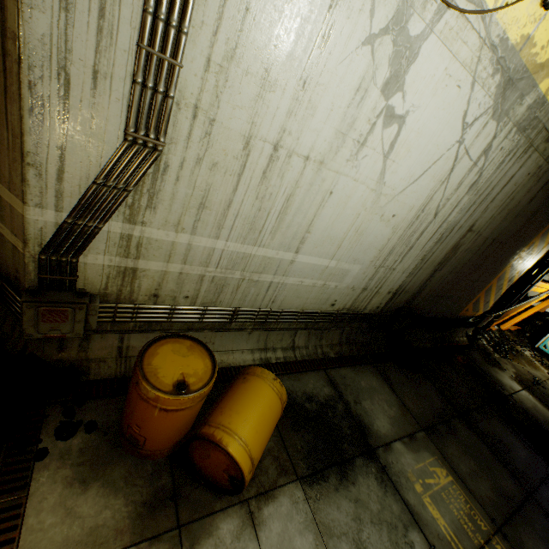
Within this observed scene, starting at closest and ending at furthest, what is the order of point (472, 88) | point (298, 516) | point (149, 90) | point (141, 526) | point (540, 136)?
point (149, 90), point (141, 526), point (298, 516), point (472, 88), point (540, 136)

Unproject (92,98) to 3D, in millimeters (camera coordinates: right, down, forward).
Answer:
(-1422, -1375, 2141)

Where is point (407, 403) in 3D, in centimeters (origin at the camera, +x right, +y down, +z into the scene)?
(272, 263, 559)

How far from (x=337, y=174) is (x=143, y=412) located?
11.2ft

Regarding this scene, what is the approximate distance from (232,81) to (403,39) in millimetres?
1840

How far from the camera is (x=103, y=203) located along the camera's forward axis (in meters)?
2.60

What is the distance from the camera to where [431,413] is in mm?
5660

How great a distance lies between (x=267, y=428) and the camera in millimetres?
3174

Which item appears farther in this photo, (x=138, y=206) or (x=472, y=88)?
(x=472, y=88)

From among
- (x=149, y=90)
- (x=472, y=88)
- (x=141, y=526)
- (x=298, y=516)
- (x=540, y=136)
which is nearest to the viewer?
(x=149, y=90)

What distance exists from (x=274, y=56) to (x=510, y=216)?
20.3 ft

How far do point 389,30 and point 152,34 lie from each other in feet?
7.27

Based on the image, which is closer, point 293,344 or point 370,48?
point 370,48

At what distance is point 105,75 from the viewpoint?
2.09m

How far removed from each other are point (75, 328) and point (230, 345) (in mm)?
2225

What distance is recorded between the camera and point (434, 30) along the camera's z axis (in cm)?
285

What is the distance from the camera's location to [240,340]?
4.74 metres

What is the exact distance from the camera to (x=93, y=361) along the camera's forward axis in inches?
140

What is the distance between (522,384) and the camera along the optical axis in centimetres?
857

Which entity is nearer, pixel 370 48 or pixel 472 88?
pixel 370 48

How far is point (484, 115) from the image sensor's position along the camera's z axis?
12.6 feet

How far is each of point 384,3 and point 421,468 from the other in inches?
240

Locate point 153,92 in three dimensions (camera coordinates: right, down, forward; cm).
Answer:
(-100, -150, 226)
